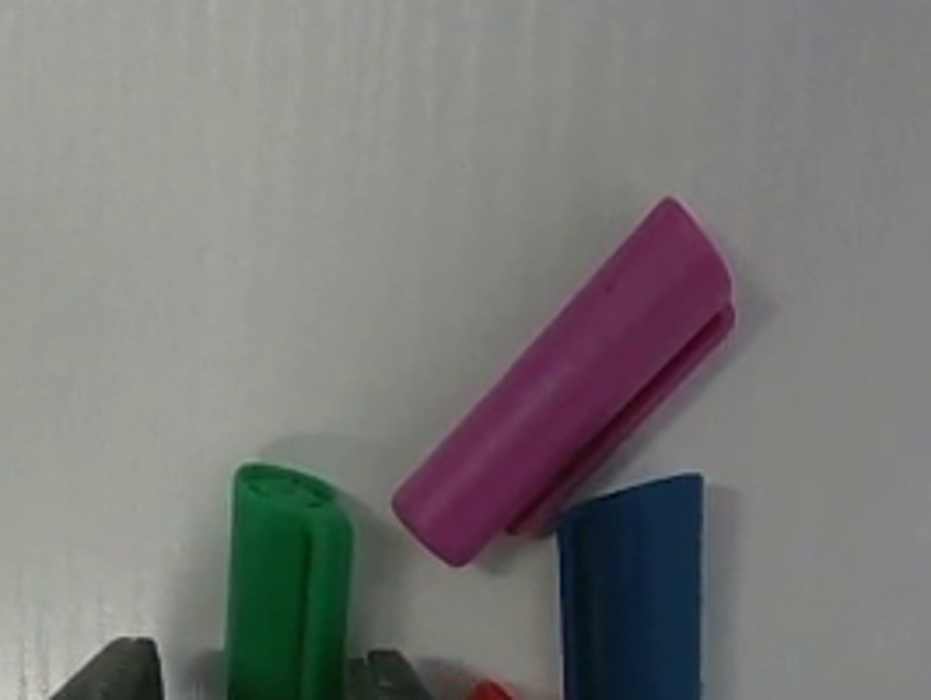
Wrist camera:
Suppose a caption reads 'the purple cap at (642, 323) appears on the right side of the green cap at (292, 530)'. Is the caption in error?
no
If the camera rolled a half turn around its lens axis, which side of the image would the purple cap at (642, 323) be on, right or left?
left
